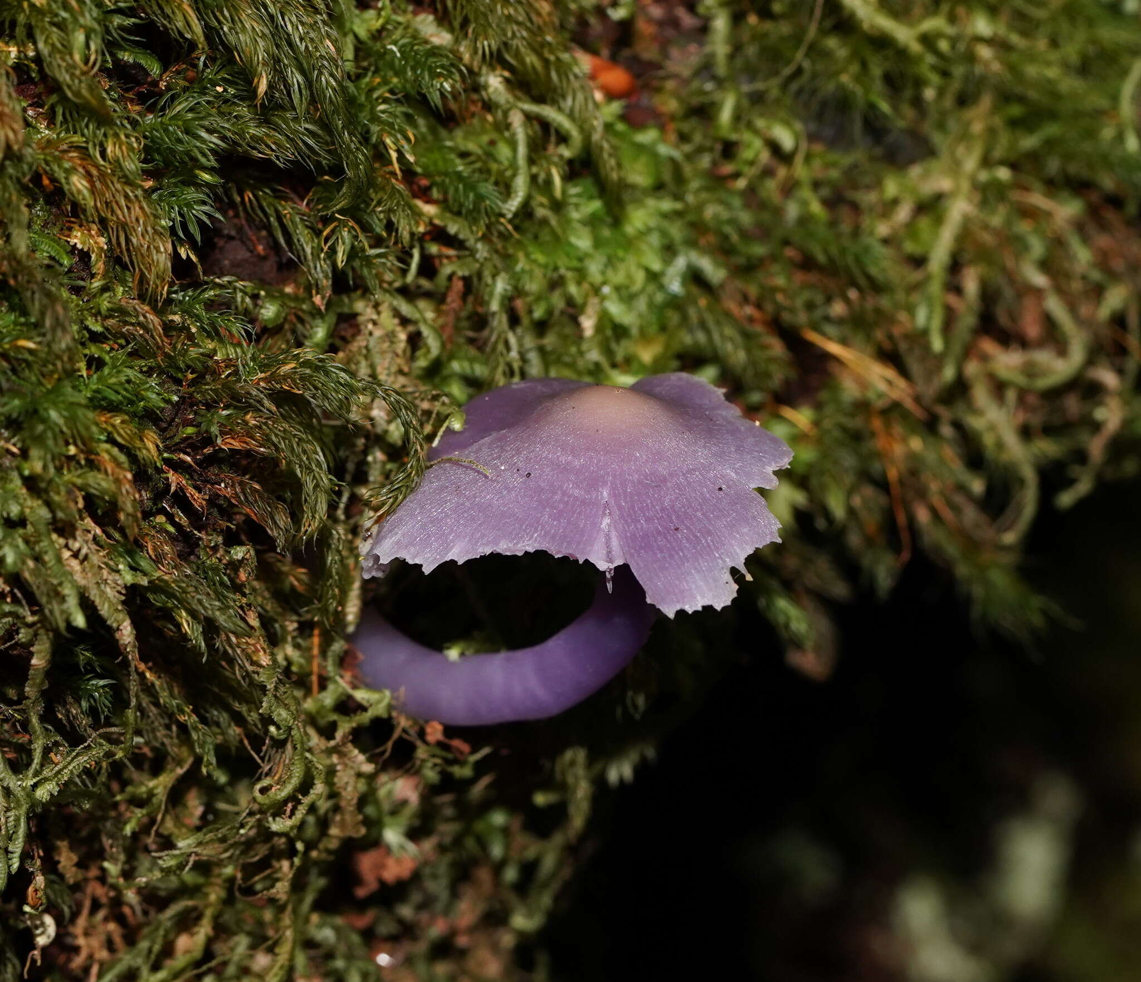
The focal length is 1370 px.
[INFO] required jaw opening for the curved stem near 515,668 (centimeters): 0.5
[INFO] the purple mushroom near 576,509 distance from viewpoint (centimeters): 8.8
[INFO] the curved stem near 515,668 depth (from camera) (centimeters): 9.9
